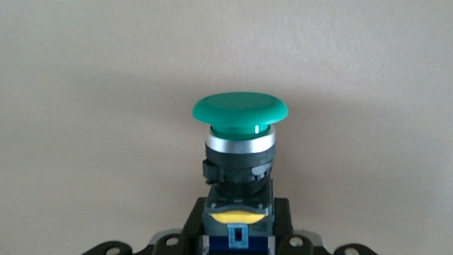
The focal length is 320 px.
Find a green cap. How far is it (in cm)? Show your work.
Pixel: (240, 110)
Endpoints: (193, 113), (288, 113)
Size in pixels = 288 - 193 = 95 px
Actual size ~ 3.9 cm
Depth = focal length * actual size / size in pixels = 320 * 3.9 / 95 = 13.1 cm
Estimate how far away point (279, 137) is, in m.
0.244
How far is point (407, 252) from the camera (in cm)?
24.6
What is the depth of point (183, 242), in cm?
11.7
